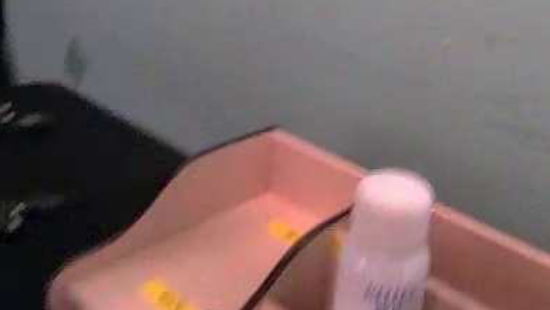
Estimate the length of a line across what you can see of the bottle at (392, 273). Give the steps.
Actual size ≈ 4.2 cm
Edge pixels: (337, 265), (425, 279)
Size in pixels = √((425 − 337)² + (279 − 265)²) = 89 px
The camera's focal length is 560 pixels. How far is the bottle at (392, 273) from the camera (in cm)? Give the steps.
Depth = focal length × actual size ÷ size in pixels = 560 × 4.2 ÷ 89 = 26.4 cm
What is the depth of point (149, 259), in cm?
36.4
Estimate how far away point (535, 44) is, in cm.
37.1
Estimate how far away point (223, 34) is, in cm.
57.6
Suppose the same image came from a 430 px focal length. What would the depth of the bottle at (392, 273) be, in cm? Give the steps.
Depth = focal length × actual size ÷ size in pixels = 430 × 4.2 ÷ 89 = 20.3 cm
